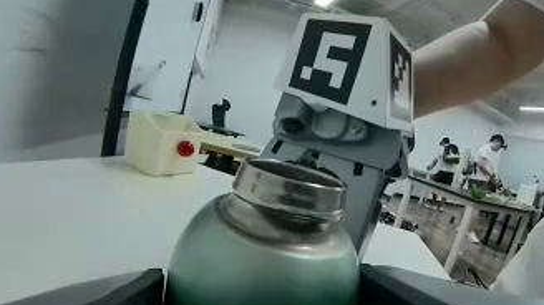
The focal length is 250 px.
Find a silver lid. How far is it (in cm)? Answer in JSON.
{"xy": [276, 184], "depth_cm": 8.1}
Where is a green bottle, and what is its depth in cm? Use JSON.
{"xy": [264, 267], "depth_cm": 7.8}
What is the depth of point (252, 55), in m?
4.45
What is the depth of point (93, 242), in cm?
18.9
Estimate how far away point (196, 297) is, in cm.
8.1
